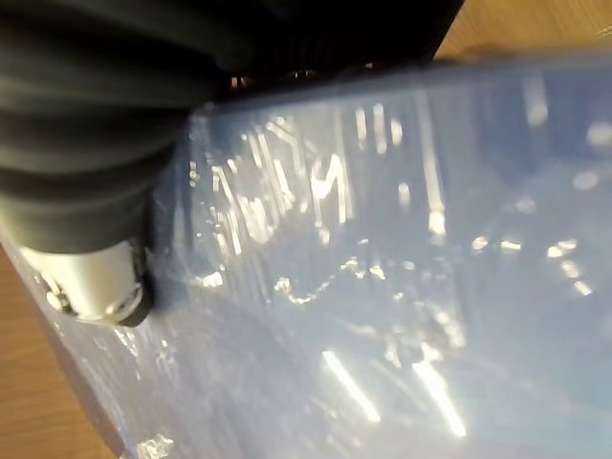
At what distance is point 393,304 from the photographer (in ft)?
0.350

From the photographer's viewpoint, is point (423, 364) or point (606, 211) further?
point (423, 364)

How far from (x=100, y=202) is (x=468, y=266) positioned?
128mm

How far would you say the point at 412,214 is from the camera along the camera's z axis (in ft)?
0.313

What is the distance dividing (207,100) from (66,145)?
46 millimetres

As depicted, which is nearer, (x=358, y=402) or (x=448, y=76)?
(x=448, y=76)

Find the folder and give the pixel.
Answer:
[337, 221]

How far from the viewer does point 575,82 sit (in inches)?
2.73

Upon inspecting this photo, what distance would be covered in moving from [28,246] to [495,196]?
16.4cm

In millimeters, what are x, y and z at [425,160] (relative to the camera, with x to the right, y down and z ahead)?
(39, -25, 89)

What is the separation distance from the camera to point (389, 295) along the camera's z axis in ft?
0.349

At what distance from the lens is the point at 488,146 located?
82mm

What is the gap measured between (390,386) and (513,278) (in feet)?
0.206

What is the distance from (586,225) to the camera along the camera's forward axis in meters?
0.078

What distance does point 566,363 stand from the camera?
90 mm

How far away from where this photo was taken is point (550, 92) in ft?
0.237

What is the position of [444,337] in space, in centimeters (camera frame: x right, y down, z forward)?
(5.2, 3.5, 10.3)

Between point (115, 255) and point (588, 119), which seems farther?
point (115, 255)
